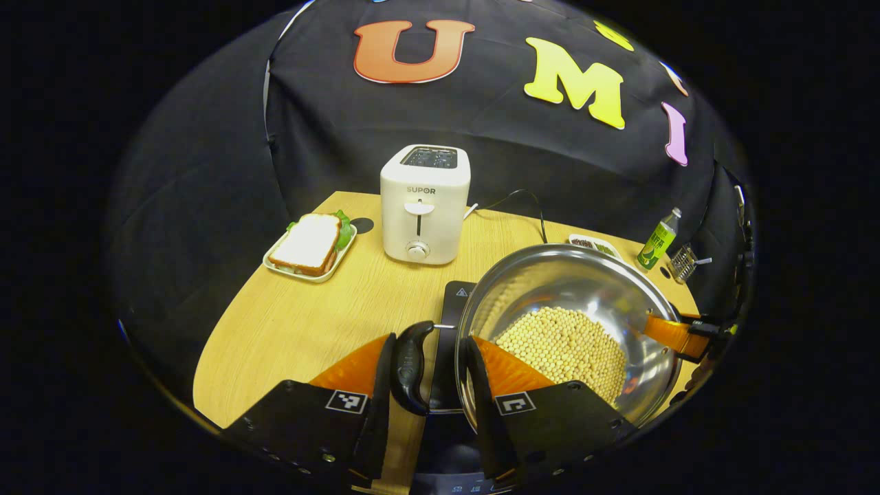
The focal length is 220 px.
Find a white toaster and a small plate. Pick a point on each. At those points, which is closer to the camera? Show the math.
White toaster: at (426, 174), depth ≈ 25.3 cm
Small plate: at (594, 243), depth ≈ 44.0 cm
Compare the depths: 25.3 < 44.0
Answer: white toaster
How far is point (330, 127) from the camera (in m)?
0.444
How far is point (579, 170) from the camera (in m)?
0.504
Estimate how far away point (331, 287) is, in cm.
28.2
